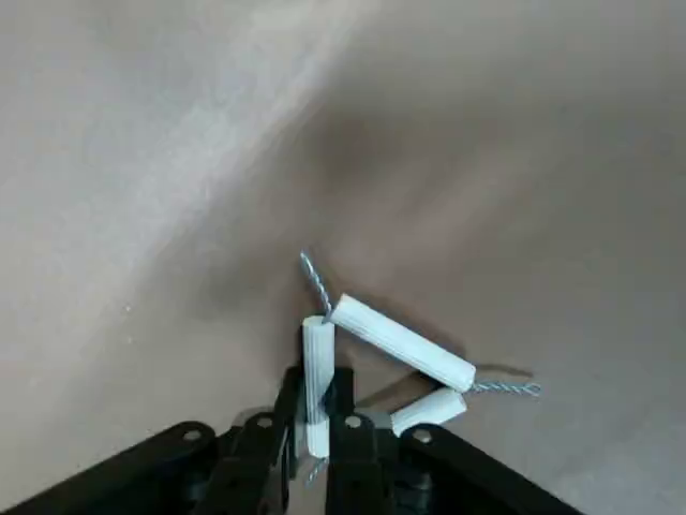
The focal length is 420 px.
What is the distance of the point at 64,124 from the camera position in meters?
0.14

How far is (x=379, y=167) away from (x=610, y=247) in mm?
80

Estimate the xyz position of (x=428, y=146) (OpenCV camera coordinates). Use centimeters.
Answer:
(2.7, -3.7, 13.2)

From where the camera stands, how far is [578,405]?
0.498ft

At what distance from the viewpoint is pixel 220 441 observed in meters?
0.11

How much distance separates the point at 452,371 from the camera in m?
0.15

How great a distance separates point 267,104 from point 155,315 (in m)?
0.09

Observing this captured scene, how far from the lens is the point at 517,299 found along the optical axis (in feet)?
0.47

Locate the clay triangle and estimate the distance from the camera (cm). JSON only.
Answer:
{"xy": [398, 341], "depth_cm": 14.4}

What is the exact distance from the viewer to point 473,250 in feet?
0.46

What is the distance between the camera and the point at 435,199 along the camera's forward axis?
13.7 centimetres

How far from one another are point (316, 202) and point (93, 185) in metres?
0.08

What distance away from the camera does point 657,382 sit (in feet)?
0.48

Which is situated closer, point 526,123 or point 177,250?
point 526,123

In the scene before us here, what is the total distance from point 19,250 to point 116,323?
4.5 cm

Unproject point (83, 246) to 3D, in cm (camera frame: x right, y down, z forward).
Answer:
(-9.7, -0.6, 15.3)

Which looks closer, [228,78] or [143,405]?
[228,78]

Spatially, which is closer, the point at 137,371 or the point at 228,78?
the point at 228,78
